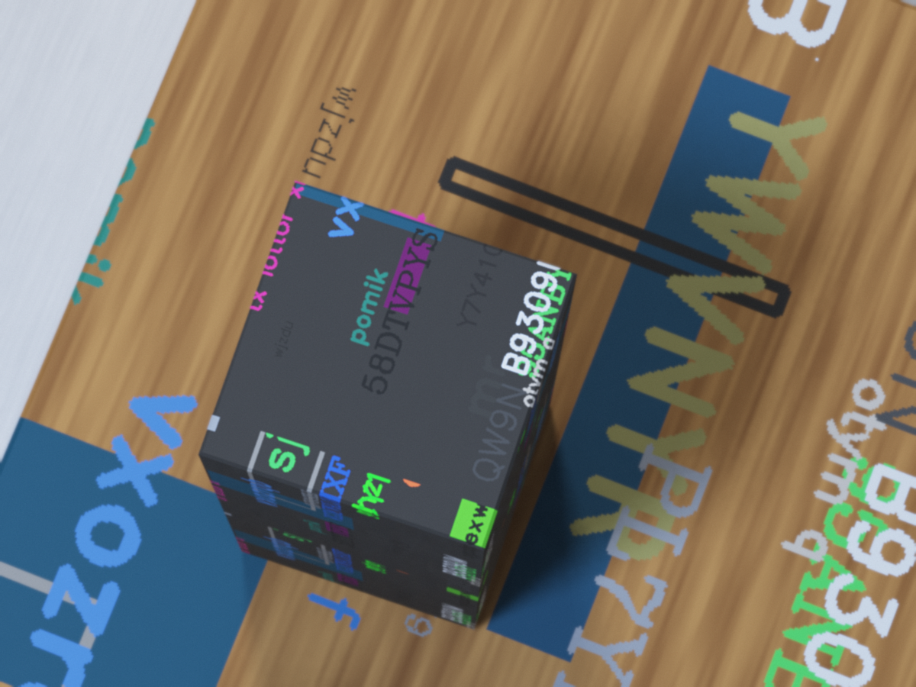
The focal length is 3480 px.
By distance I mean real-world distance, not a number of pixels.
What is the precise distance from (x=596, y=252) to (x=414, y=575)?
5.90 inches

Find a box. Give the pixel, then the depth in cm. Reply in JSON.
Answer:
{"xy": [386, 403], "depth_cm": 82.5}

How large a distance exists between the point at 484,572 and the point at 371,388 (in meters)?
0.090

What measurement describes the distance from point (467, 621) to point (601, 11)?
190 mm

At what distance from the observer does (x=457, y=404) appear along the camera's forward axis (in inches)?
32.50

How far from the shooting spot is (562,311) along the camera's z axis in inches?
32.68

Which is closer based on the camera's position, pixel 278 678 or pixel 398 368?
pixel 398 368

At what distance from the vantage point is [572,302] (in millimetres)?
1027

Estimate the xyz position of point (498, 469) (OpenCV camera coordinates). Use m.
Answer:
(0.009, 0.030, 0.823)

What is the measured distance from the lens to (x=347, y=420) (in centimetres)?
82.5

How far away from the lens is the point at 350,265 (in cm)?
83.1

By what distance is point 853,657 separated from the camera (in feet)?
3.311

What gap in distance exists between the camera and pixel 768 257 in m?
1.030

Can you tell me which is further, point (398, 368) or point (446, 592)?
point (446, 592)

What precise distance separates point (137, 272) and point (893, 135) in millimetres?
229

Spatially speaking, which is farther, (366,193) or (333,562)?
(366,193)

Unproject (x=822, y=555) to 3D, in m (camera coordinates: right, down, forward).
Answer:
(0.106, 0.062, 1.014)

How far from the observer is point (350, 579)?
0.987 m
